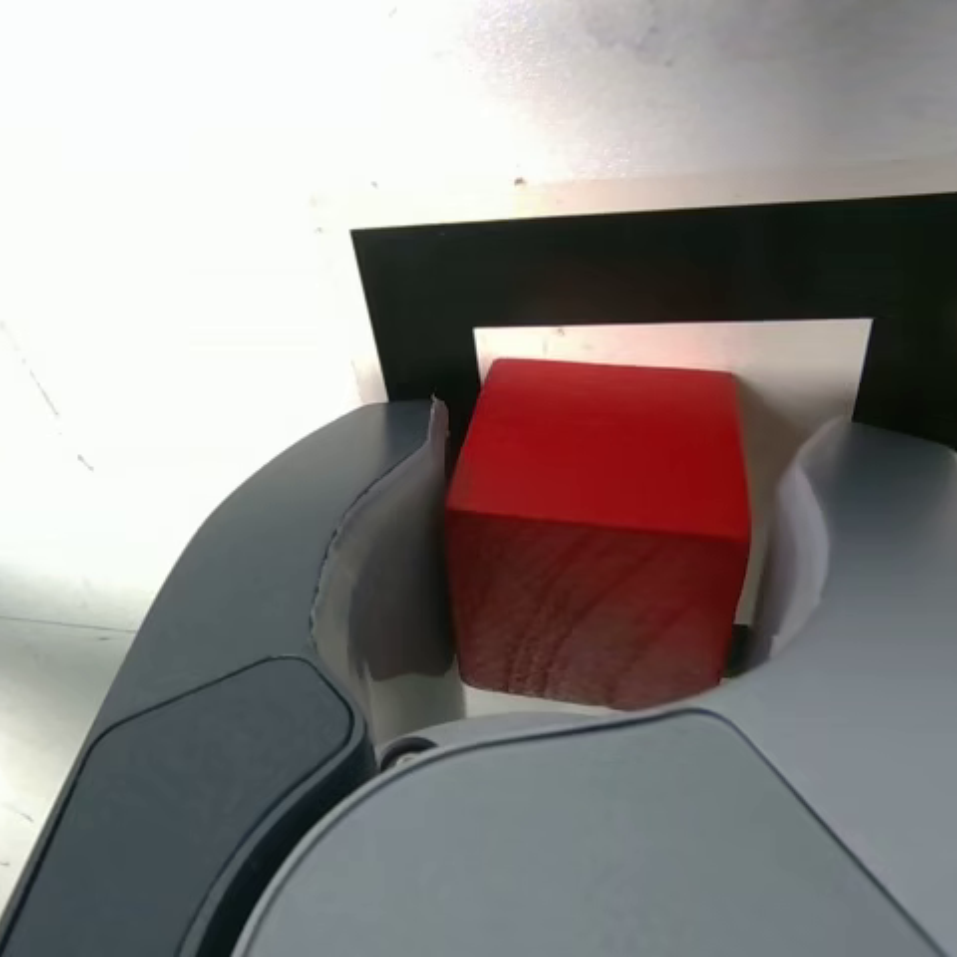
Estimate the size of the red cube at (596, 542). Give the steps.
True size ≈ 5.4 cm
Opposite edges: (587, 703), (607, 366)
Size in the image = √((607 − 587)² + (703 − 366)²) = 338 px
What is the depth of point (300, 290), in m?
0.135
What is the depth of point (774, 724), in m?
0.060
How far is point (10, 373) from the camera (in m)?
0.165
